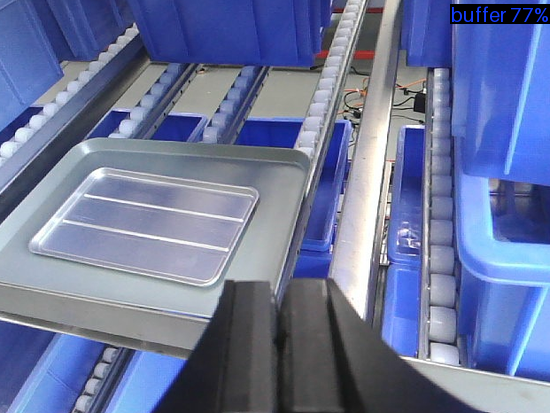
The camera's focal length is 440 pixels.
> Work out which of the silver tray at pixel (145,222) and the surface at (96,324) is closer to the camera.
the surface at (96,324)
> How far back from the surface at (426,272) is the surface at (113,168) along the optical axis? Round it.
13 centimetres
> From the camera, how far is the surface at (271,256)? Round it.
45 centimetres
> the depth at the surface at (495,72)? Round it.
24 centimetres
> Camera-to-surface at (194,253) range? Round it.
46 centimetres
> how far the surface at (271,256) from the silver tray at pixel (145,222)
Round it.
16 centimetres
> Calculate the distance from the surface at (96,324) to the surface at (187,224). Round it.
13 centimetres
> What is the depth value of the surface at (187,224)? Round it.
49 centimetres
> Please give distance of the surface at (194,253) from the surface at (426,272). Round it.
24 centimetres
